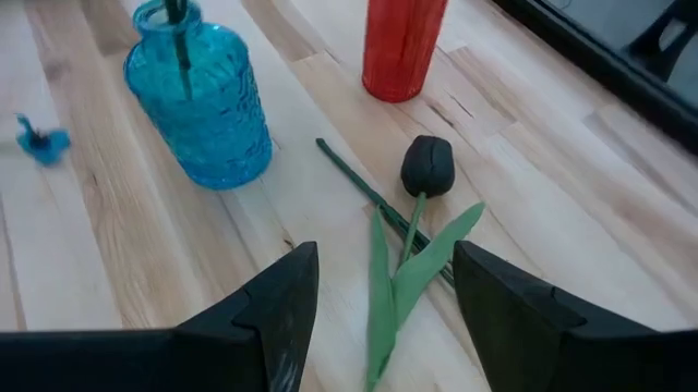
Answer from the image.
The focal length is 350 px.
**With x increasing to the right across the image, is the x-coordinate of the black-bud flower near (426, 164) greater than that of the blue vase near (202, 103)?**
yes

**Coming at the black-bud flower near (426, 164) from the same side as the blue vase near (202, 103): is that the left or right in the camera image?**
left

